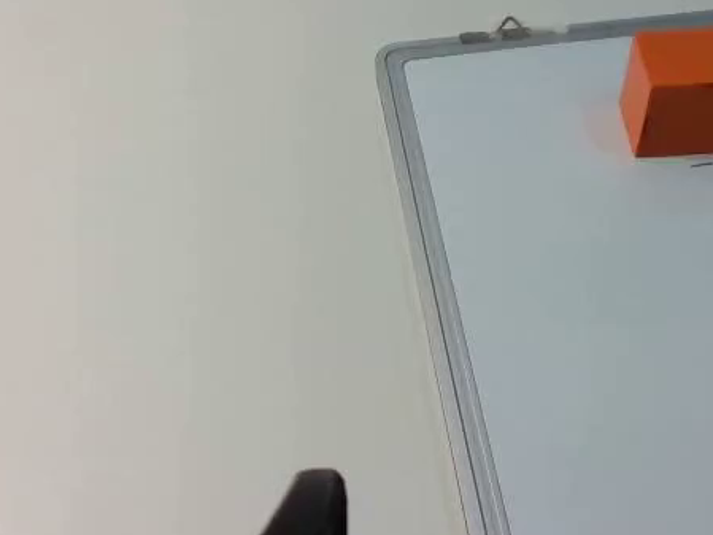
As seen in the photo, which lies farther from the camera: the spot at (105, 391) or the spot at (159, 223)? spot at (159, 223)
From the camera, how far is the table seen at (118, 257) (meters)? A rough figure will do. 0.53
If I'm looking through this camera, how far away is the spot at (532, 172) (meters)? A rough figure will do. 0.55
